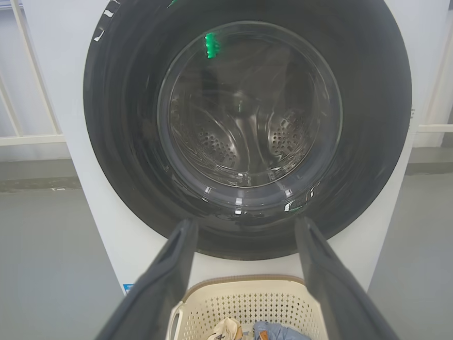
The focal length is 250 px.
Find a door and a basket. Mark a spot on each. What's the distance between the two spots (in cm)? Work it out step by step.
Door: at (129, 128), depth ≈ 37.4 cm
Basket: at (253, 304), depth ≈ 56.4 cm
Difference in the image plane ≈ 39.7 cm
Depth difference = 56.4 - 37.4 = 19.0 cm
Straight-line distance = √(difference in the image plane² + depth difference²) = √(39.7² + 19.0²) = 44.0 cm
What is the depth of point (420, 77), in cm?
39.5
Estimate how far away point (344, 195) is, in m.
0.440
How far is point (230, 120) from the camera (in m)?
0.450
